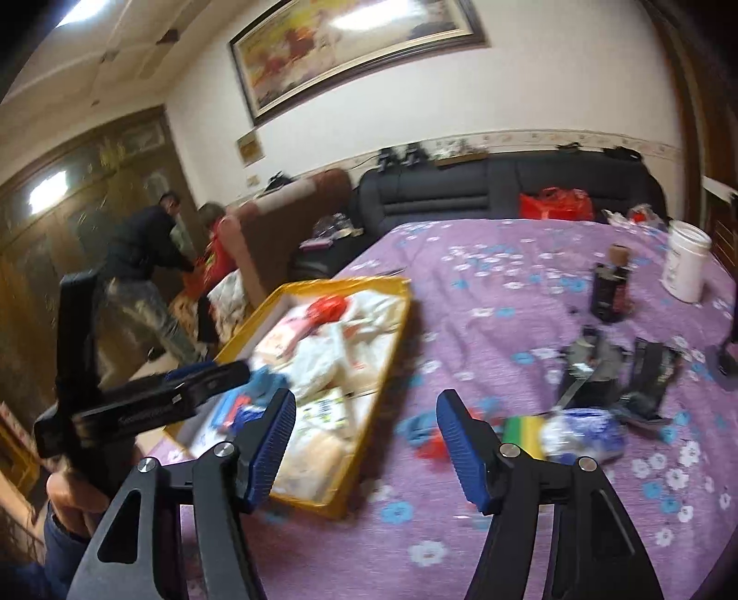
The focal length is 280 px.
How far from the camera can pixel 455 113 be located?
127.7 cm

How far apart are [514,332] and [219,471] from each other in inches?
13.05

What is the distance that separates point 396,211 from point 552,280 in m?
1.31

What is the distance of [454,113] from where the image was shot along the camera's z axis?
4.195 feet

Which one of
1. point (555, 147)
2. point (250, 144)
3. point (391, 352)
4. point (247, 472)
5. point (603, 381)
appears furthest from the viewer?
point (250, 144)

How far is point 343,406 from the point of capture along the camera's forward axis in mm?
265

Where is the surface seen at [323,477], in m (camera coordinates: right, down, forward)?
(-0.033, 0.127, 0.200)

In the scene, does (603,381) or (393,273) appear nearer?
(603,381)

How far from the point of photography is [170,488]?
2.13 inches

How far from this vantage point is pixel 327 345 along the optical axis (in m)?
0.32

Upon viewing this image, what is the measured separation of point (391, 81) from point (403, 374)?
1821mm

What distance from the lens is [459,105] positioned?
122.9cm

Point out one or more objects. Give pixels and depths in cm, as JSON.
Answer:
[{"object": "purple flowered counter", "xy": [508, 296], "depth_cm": 37.1}]

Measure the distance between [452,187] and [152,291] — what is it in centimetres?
176.4

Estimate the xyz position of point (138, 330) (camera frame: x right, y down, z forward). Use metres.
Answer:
(-2.350, 0.121, 2.260)

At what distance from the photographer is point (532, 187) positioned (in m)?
1.11

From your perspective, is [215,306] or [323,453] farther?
[215,306]

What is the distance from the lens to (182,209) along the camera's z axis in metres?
2.56
